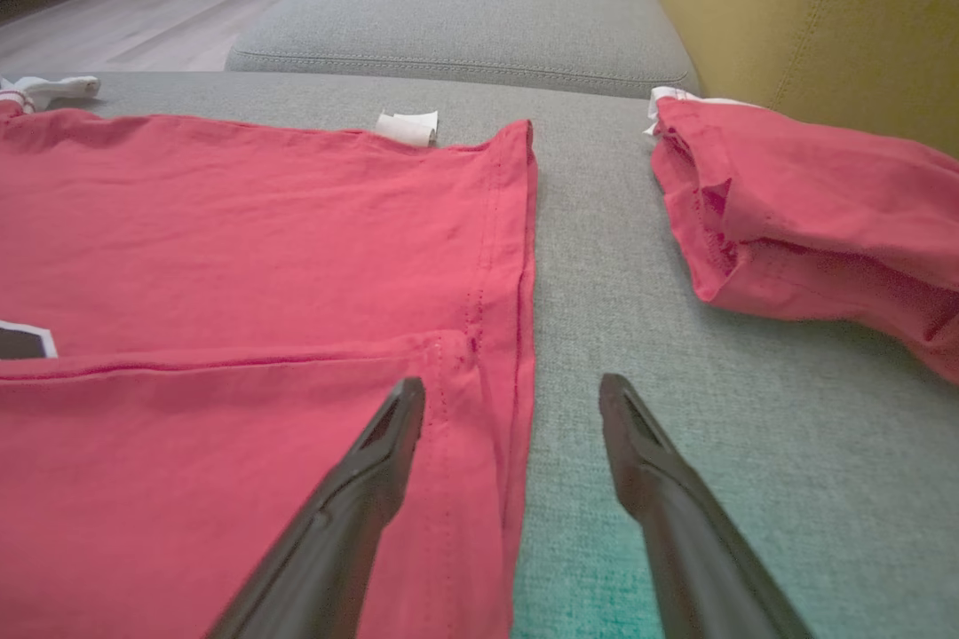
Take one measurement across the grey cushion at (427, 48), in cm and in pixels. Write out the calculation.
Physical size ≈ 50.1 cm
Endpoints: (233, 48), (683, 48)
Size in pixels = 683 - 233 = 450 px
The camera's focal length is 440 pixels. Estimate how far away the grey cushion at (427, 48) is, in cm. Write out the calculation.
Depth = focal length · physical size / size in pixels = 440 · 50.1 / 450 = 49.0 cm
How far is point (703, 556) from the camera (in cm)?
6.3
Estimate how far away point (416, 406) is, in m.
0.10
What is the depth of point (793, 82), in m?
0.40
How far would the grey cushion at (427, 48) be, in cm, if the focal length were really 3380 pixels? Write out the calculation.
Depth = focal length · physical size / size in pixels = 3380 · 50.1 / 450 = 376.3 cm
